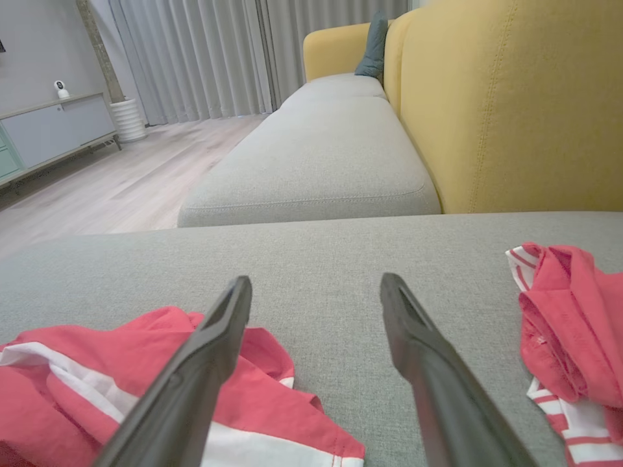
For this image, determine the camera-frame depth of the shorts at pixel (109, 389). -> 190 mm
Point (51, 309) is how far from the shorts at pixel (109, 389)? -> 232 mm
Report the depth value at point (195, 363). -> 72 mm
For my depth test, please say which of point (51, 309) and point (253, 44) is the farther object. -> point (253, 44)
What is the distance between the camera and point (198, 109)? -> 3822 mm
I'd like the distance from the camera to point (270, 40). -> 3421 mm
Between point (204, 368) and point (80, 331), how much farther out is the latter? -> 157 mm
